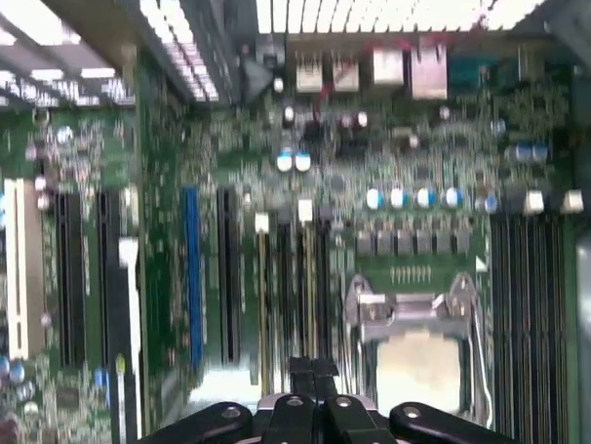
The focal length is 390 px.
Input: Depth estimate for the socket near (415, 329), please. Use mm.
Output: Around 199 mm.
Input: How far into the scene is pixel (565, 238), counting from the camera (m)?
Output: Depth: 0.207 m.
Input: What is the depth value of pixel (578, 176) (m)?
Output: 0.207 m, roughly.
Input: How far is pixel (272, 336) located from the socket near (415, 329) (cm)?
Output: About 7.4 cm.
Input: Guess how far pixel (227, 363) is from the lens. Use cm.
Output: Maybe 20.0 cm.
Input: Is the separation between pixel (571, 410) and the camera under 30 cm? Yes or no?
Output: yes
